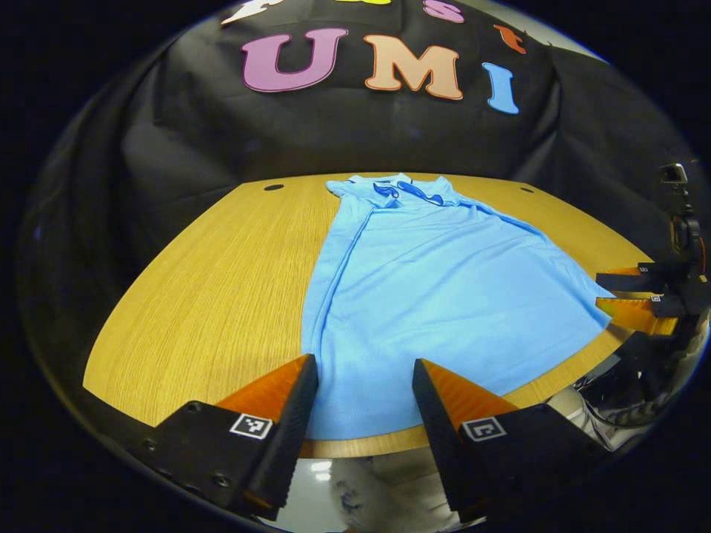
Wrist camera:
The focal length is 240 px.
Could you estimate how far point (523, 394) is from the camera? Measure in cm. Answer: Depth: 11.9 centimetres.
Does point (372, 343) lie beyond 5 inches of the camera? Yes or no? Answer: Yes
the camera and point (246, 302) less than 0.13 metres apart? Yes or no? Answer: No
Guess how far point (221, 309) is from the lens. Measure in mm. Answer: Somewhere near 205 millimetres.
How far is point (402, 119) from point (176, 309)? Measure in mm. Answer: It comes to 763 millimetres.
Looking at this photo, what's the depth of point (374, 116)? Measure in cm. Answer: Estimated at 57.8 centimetres.
